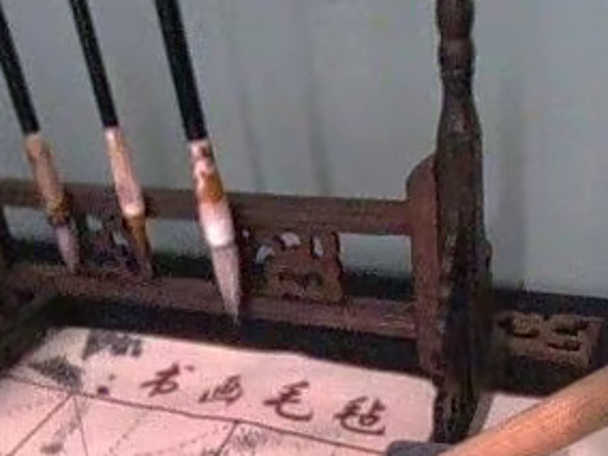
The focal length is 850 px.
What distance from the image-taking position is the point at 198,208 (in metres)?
0.347

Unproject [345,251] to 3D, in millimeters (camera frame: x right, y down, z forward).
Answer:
(24, 15, 490)

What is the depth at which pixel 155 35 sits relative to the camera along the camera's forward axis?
0.485m

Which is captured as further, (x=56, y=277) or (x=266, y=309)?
(x=56, y=277)

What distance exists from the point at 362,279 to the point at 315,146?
8.0 cm

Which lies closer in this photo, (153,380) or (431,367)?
(431,367)

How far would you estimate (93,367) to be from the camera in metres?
0.447

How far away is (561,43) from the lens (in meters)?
0.393

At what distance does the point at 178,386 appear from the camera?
41.9cm

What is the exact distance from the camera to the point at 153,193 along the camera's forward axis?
36.7 cm

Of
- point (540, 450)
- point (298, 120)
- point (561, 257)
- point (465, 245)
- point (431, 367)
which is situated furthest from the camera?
point (298, 120)

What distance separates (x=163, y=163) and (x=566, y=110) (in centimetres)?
24.4

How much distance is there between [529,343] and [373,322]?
10.1cm

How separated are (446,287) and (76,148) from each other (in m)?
0.326

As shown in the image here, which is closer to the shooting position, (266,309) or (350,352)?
(266,309)

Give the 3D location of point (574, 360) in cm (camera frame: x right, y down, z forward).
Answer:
(12.7, 6.2, 39.0)

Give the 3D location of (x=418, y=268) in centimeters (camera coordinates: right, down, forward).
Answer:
(4.3, 1.6, 32.1)

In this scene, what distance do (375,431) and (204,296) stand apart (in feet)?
0.316

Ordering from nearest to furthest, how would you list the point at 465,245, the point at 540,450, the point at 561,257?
the point at 540,450 < the point at 465,245 < the point at 561,257

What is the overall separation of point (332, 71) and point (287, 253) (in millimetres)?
134

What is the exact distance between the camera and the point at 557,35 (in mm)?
393

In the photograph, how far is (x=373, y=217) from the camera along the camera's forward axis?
0.322m

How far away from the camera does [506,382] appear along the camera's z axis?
38.5 cm
